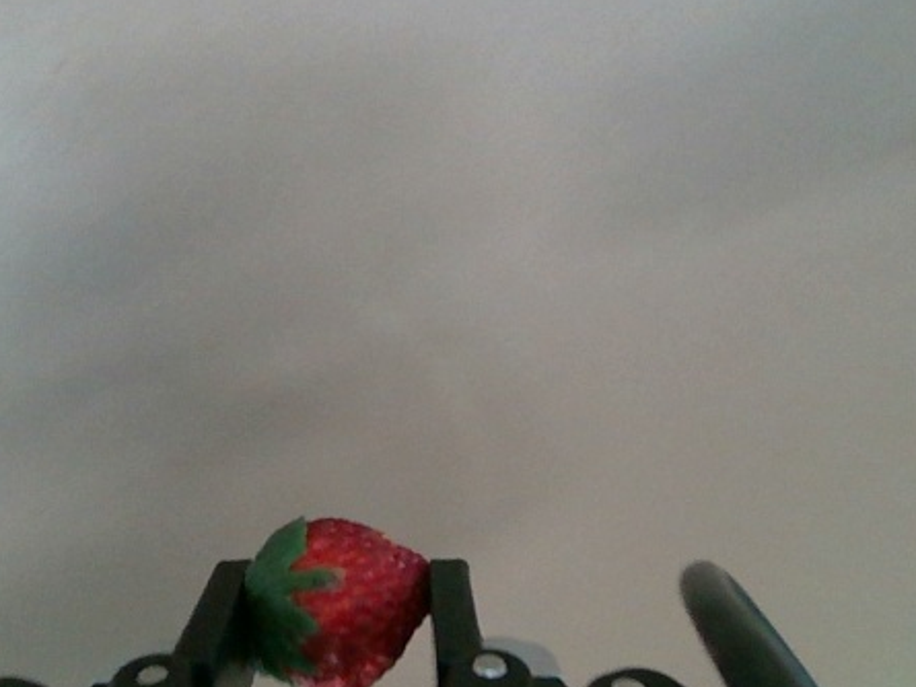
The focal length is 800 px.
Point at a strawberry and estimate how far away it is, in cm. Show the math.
Location: (336, 593)
Endpoints: (251, 562), (404, 648)
Size in pixels = sqrt((404 - 251)^2 + (648 - 562)^2) = 176 px
Real size: about 3.2 cm
Distance = focal length * real size / size in pixels = 800 * 3.2 / 176 = 14.5 cm
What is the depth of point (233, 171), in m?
0.292
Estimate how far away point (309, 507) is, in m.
0.351
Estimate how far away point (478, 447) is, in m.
0.341
